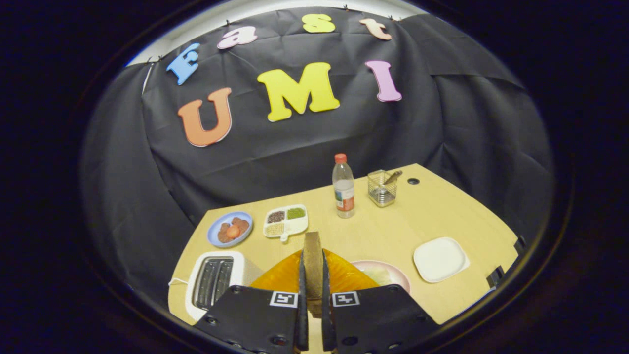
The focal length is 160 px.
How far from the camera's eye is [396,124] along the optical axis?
0.762 meters

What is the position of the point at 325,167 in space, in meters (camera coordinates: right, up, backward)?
(0.055, 0.056, -0.824)

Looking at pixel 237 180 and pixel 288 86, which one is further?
pixel 237 180

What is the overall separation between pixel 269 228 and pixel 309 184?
15.48 inches

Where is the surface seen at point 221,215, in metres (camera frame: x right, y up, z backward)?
(-0.449, -0.208, -0.655)

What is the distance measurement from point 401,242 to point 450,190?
1.219 feet

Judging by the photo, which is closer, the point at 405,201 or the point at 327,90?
the point at 405,201

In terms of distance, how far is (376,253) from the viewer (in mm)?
348

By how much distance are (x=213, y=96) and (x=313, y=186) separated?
2.564 feet

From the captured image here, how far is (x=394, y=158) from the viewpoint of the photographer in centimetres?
85.9

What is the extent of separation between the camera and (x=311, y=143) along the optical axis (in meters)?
0.761

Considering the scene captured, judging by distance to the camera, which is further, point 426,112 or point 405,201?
point 426,112

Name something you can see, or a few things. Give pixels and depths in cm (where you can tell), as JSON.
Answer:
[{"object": "pink plate", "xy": [394, 275], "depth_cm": 24.7}, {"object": "bread slice", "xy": [312, 263]}, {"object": "orange plate", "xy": [344, 276]}]

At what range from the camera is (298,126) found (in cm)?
72.0

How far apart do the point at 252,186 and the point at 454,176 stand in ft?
4.164

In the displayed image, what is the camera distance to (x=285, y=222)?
528 millimetres

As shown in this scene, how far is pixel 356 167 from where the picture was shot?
85.2cm

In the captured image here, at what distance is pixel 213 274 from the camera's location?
0.178 metres
